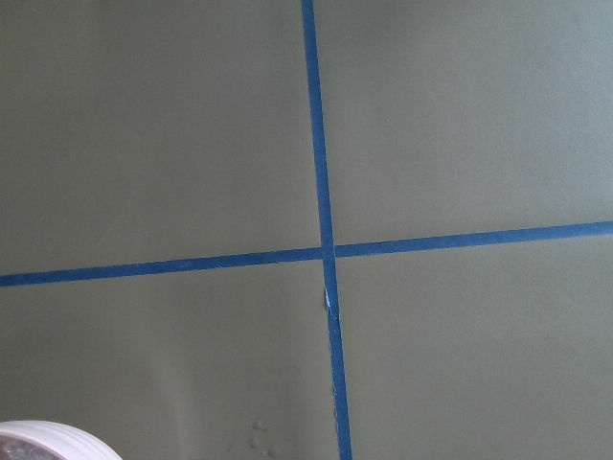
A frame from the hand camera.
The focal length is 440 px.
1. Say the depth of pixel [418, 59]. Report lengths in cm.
~37.4 centimeters.
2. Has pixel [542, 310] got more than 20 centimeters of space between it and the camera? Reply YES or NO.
YES.
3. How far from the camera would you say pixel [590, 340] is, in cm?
~34.8 centimeters.
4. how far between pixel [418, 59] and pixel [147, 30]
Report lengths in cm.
~23.9 centimeters.
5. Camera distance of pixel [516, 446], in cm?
~34.6 centimeters.
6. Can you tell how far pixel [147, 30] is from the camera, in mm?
~392 millimeters.
